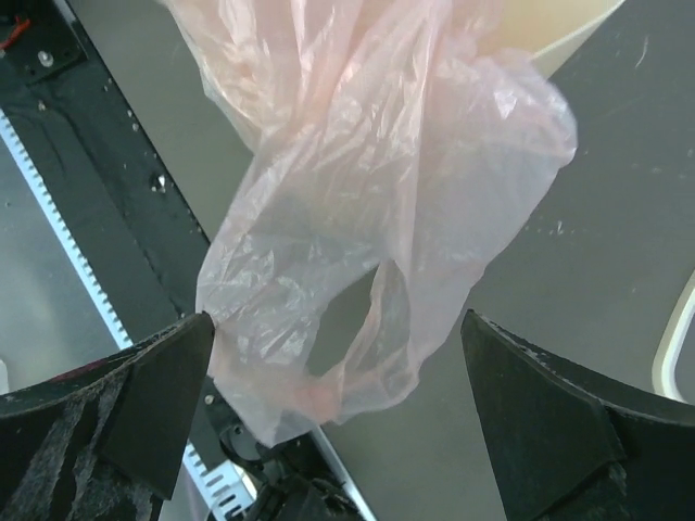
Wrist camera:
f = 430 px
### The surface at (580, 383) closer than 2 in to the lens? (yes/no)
No.

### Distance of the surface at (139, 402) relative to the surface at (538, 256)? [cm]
41.4 cm.

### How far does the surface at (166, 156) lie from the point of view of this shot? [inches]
17.5 in.

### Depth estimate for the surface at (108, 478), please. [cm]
8.3 cm.

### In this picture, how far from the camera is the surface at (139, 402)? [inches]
3.7 in.

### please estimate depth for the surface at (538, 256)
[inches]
16.9 in.

